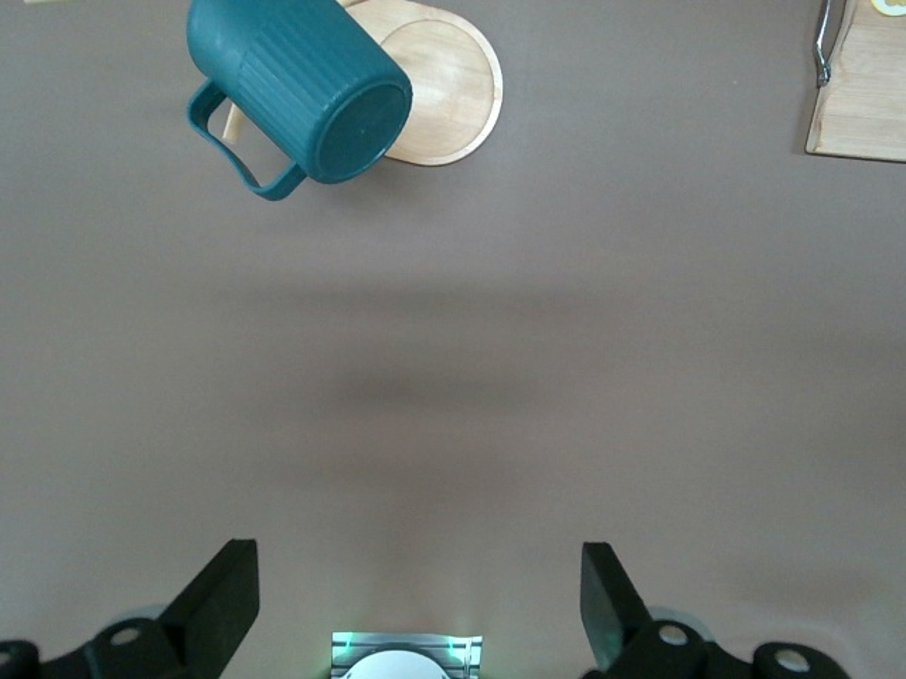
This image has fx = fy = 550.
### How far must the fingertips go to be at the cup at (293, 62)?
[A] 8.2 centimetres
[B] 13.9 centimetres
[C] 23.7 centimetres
C

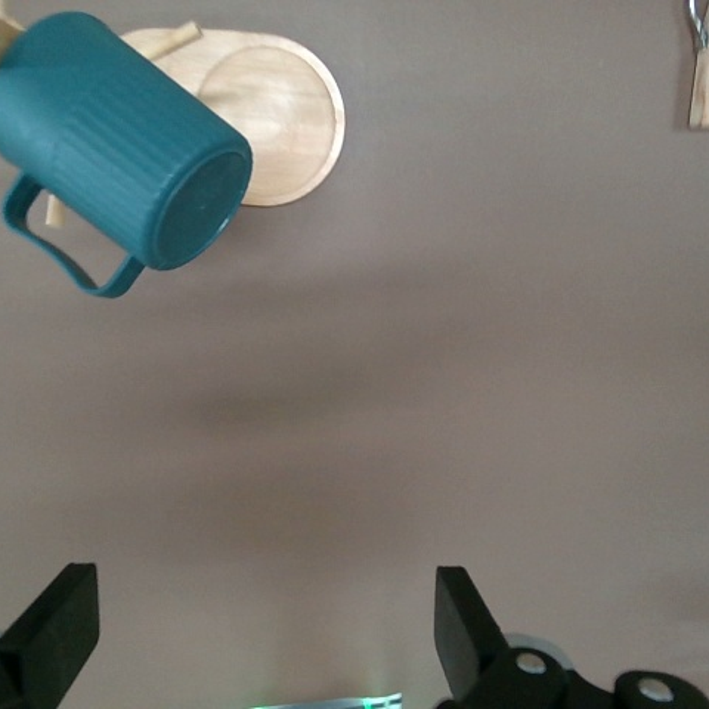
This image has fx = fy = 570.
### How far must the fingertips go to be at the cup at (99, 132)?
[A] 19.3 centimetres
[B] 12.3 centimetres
A

